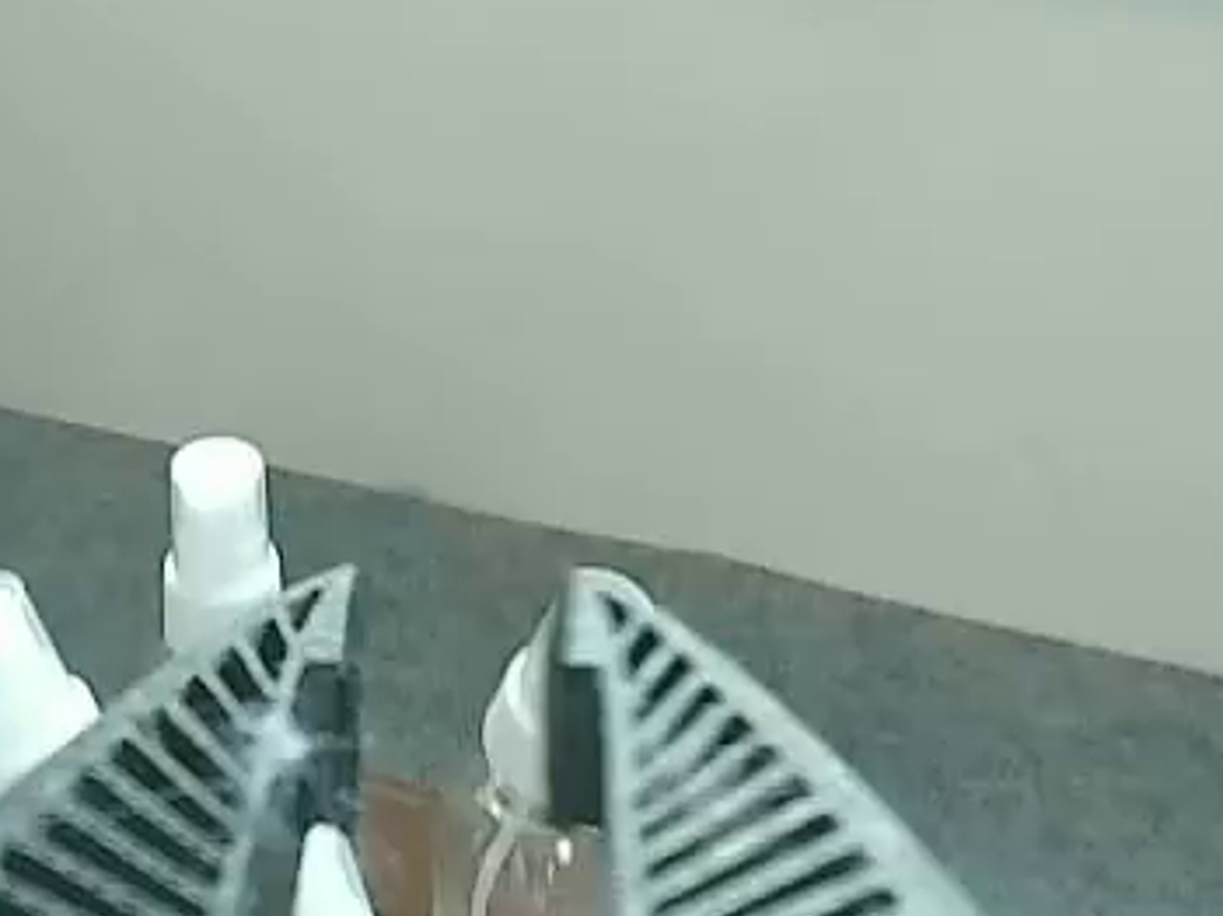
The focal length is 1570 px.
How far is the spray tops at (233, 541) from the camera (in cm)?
29.2
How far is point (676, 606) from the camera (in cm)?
48.3
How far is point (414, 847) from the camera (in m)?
0.365
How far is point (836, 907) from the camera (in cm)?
9.0
